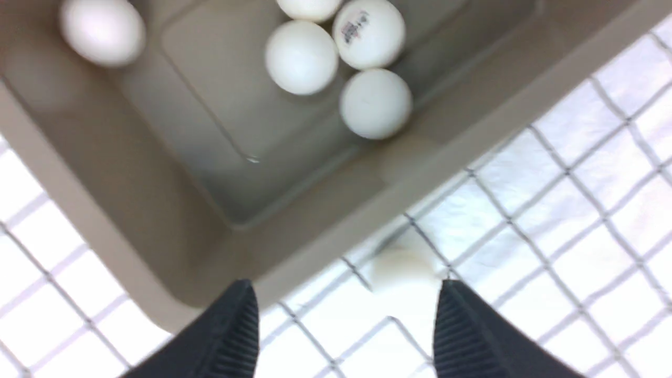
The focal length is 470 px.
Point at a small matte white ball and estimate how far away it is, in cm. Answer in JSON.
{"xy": [376, 97], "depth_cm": 26.5}
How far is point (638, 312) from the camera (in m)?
0.308
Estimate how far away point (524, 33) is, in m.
0.295
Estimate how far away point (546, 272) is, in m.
0.304
